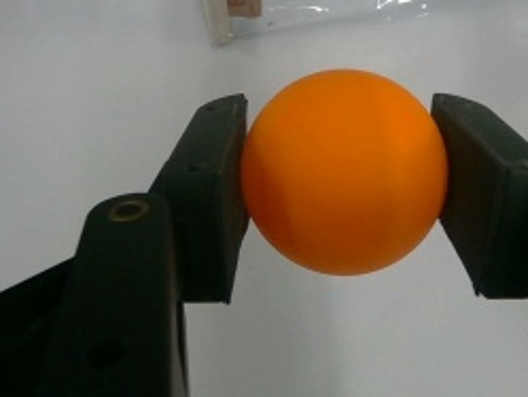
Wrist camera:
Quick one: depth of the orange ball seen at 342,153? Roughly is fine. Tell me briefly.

Around 0.09 meters.

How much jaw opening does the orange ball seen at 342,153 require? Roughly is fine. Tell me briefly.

Just about 0.04 meters.

